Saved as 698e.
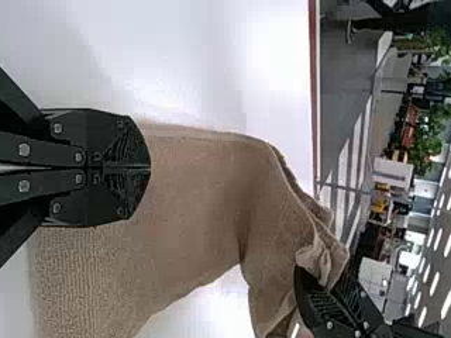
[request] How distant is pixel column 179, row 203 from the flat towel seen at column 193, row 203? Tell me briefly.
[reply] Estimated: 1.8 centimeters.
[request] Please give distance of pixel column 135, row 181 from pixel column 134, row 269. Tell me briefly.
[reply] 11.4 centimeters
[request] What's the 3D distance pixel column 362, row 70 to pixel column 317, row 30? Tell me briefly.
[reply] It comes to 250.3 centimeters.
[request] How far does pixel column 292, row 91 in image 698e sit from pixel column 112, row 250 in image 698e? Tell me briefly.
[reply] The distance is about 36.9 centimeters.
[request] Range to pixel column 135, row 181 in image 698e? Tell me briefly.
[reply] About 17.8 centimeters from the camera.
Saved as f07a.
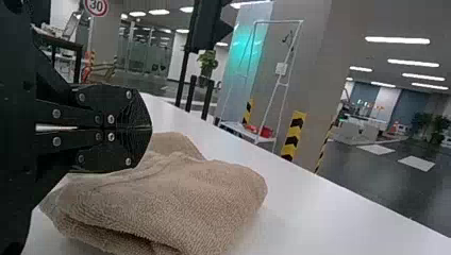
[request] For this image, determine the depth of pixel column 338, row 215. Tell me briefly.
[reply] About 34.1 centimeters from the camera.
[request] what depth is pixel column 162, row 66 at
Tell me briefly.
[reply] The depth is 680.1 centimeters.
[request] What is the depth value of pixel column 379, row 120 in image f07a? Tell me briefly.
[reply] 815.7 centimeters or so.
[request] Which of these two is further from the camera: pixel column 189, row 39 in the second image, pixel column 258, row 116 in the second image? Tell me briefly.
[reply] Pixel column 258, row 116 in the second image is the farther one.
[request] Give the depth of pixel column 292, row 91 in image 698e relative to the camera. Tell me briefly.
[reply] Depth: 48.7 centimeters.
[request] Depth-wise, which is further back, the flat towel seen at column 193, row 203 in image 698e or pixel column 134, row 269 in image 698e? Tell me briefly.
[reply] Looks like the flat towel seen at column 193, row 203 in image 698e.
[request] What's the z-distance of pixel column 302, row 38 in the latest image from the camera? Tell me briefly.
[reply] It's about 222.9 centimeters away.
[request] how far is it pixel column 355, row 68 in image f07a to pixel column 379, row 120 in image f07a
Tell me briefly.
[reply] Roughly 216.9 centimeters in a straight line.
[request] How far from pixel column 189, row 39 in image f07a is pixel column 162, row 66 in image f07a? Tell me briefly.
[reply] Around 496.9 centimeters.
